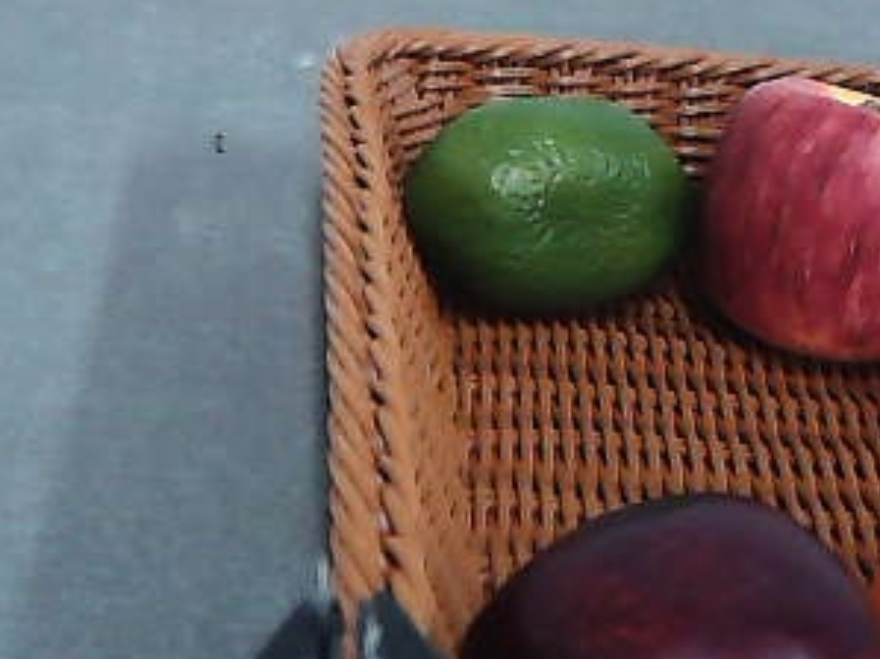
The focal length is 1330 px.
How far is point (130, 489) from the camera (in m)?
0.31
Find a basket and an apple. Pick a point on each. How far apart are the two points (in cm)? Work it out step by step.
Basket: pixel (481, 433), depth ~ 32.3 cm
Apple: pixel (846, 198), depth ~ 32.6 cm
Gap in the image plane ~ 10.6 cm
Depth gap = 32.6 - 32.3 = 0.3 cm
Straight-line distance = sqrt(gap in the image plane**2 + depth gap**2) = sqrt(10.6**2 + 0.3**2) = 10.6 cm
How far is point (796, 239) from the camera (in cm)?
33.3
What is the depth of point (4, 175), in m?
0.43
